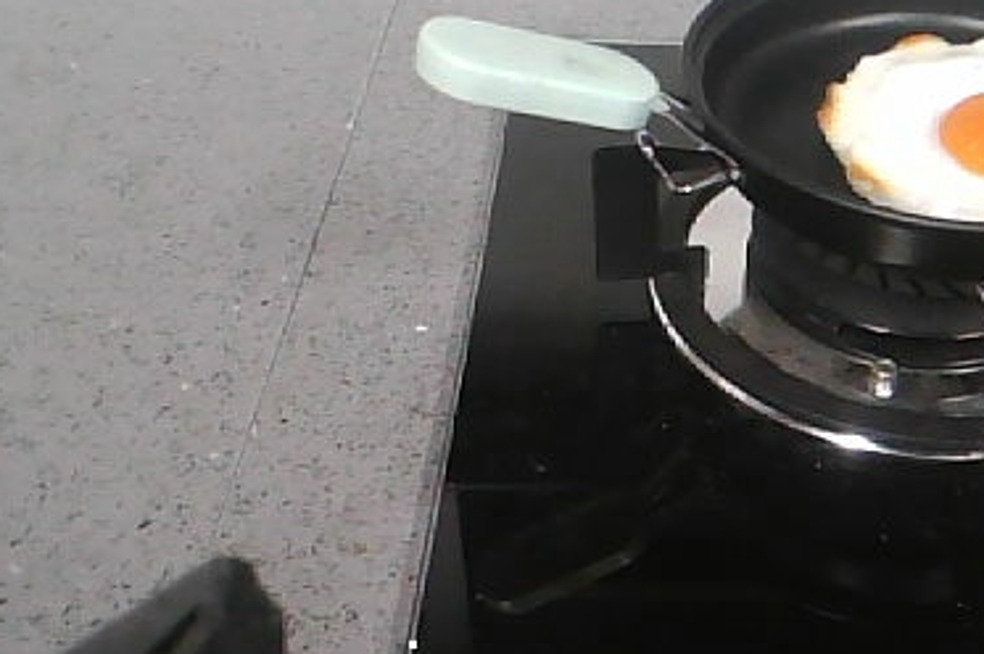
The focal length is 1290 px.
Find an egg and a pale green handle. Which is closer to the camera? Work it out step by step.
Egg: at (974, 130), depth: about 38.0 cm
Pale green handle: at (492, 64), depth: about 32.6 cm
Depths: 32.6 < 38.0
Closer: pale green handle
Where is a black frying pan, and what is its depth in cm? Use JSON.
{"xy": [784, 30], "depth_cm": 43.6}
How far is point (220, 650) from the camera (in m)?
0.095
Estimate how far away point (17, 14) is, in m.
0.581
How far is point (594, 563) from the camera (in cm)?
35.1
